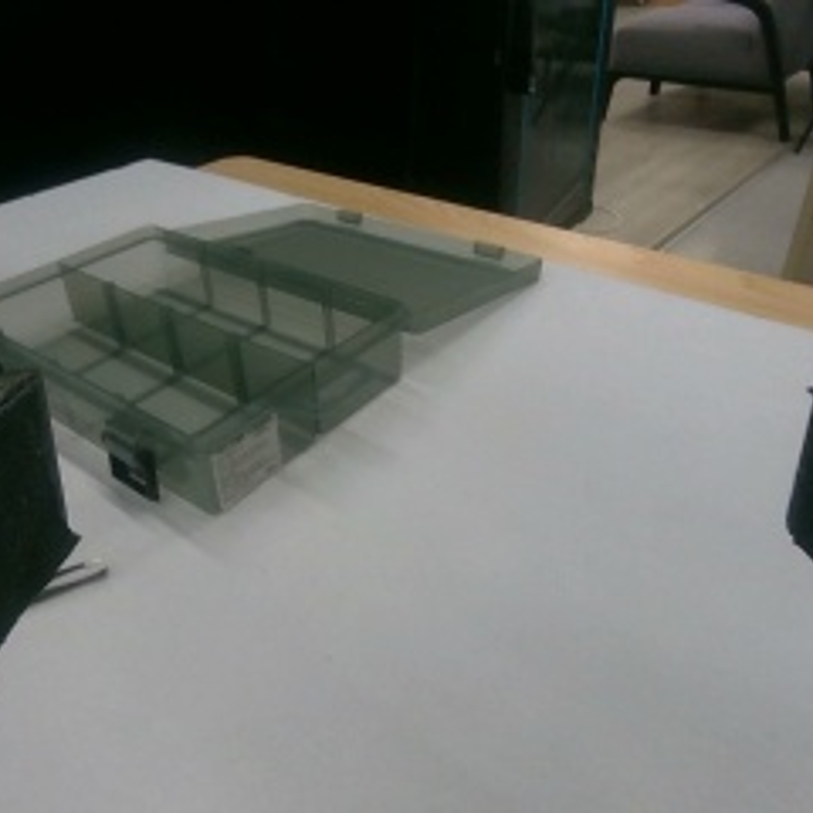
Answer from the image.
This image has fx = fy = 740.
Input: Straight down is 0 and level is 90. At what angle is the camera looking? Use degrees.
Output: 56°
